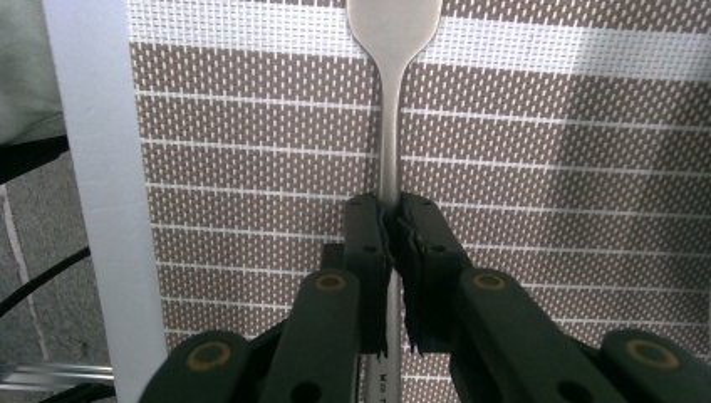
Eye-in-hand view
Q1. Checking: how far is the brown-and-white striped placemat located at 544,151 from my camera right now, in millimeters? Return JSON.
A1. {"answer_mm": 102}

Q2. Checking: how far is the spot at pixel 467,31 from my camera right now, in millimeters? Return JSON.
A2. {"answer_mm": 92}

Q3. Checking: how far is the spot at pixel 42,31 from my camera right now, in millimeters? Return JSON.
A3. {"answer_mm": 185}

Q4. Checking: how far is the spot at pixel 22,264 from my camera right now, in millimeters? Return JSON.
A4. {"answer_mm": 847}

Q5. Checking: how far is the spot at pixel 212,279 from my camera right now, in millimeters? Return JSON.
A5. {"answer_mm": 116}

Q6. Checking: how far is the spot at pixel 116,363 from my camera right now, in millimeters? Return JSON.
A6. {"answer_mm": 129}

